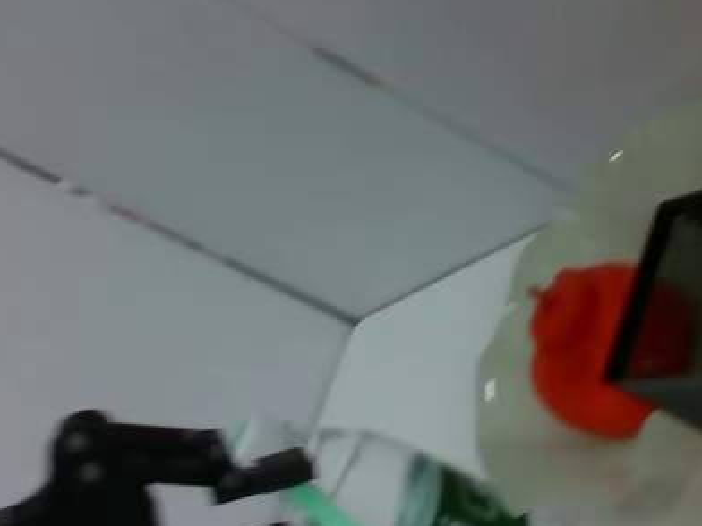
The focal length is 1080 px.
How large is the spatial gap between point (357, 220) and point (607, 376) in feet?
1.620

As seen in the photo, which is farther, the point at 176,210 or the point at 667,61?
the point at 176,210

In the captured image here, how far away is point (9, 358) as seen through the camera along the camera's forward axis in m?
0.949

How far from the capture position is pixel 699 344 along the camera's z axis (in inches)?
15.72

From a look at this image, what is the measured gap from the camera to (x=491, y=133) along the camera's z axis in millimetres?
677

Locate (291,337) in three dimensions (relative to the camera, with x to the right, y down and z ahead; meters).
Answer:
(-0.058, 0.072, 1.047)

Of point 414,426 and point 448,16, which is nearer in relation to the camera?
point 448,16

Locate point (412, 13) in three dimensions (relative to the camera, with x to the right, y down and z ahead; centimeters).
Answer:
(3.4, -13.7, 59.4)

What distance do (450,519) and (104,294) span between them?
0.546m

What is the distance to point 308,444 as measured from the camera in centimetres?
52.9

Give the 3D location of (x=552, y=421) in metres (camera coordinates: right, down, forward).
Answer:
(0.106, 0.083, 0.568)

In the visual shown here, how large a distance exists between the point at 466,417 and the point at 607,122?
0.753ft

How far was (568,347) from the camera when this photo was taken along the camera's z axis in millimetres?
530

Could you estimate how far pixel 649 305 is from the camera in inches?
15.49

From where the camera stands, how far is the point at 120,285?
0.996 meters

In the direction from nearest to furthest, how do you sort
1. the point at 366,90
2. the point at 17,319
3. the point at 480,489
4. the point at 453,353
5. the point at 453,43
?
the point at 480,489
the point at 453,43
the point at 366,90
the point at 453,353
the point at 17,319

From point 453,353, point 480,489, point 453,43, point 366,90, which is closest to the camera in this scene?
point 480,489

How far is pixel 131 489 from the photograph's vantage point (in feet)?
1.139

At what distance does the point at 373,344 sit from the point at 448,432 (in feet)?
0.800

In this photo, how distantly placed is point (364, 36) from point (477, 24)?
0.252ft

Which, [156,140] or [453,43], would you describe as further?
[156,140]

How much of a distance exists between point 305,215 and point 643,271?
1.685 ft

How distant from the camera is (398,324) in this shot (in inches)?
37.32
